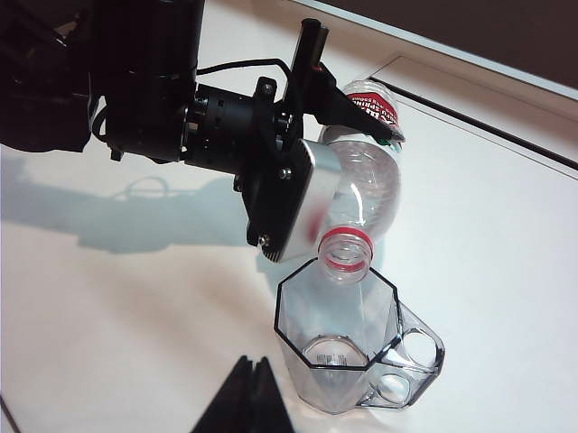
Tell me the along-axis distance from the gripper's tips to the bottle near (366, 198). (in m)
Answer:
around 0.160 metres
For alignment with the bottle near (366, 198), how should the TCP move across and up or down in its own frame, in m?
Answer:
0.050 metres right, 0.042 metres down
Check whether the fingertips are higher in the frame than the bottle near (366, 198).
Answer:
no
